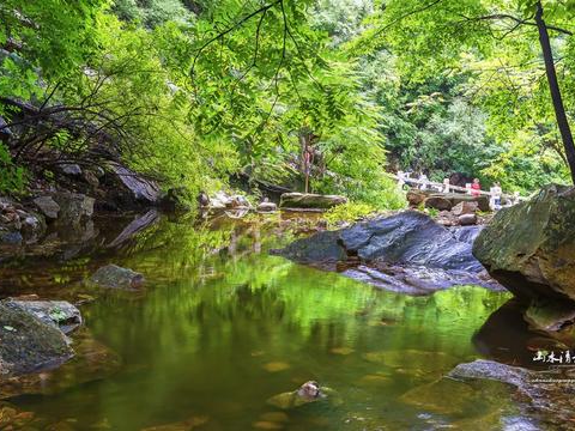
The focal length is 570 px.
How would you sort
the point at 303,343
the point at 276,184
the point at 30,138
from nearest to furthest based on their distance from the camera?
the point at 303,343
the point at 30,138
the point at 276,184

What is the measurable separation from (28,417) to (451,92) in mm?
32307

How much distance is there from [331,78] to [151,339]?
10.6ft

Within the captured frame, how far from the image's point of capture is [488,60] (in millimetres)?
14182

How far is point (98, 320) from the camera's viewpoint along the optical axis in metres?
6.14

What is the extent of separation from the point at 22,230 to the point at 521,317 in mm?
9731

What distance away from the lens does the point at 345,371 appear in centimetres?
484

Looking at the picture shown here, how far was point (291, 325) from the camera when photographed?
250 inches

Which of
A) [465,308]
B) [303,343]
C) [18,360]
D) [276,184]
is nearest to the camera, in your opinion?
[18,360]

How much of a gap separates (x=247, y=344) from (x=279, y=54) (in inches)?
121

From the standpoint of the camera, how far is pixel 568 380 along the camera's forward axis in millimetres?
4327

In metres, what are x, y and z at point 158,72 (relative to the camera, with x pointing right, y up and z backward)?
(-2.73, 3.03, -11.99)

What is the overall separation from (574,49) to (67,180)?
44.9 ft

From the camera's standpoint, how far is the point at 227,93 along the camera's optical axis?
3.84m

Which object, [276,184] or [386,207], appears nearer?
[386,207]

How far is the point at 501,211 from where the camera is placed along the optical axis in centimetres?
745

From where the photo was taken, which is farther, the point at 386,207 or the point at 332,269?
the point at 386,207

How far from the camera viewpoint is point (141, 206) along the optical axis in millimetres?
20663

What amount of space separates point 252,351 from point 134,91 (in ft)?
27.6

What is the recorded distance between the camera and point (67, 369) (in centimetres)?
461

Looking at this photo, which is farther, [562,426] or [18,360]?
[18,360]

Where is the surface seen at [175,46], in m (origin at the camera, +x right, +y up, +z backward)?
(-0.79, 1.19, -3.99)

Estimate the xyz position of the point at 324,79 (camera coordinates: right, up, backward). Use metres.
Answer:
(0.23, 0.87, -3.63)
